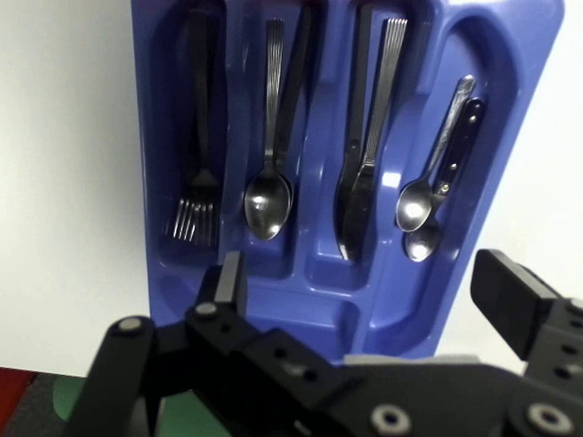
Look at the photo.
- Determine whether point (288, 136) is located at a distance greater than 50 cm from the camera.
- Nope.
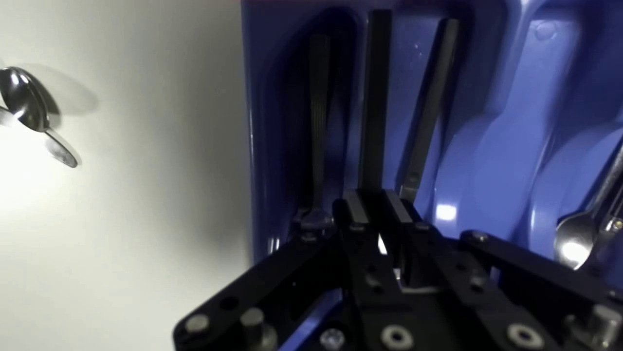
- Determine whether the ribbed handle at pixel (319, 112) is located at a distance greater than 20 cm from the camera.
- Yep.
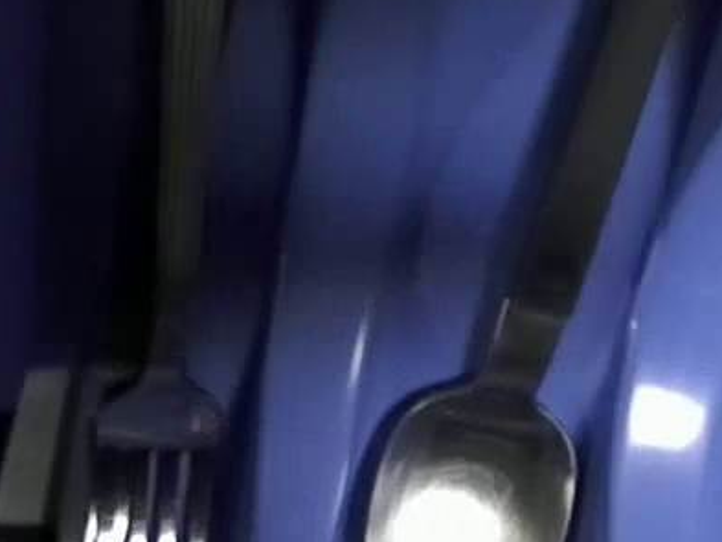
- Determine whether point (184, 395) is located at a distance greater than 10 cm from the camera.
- Yep.
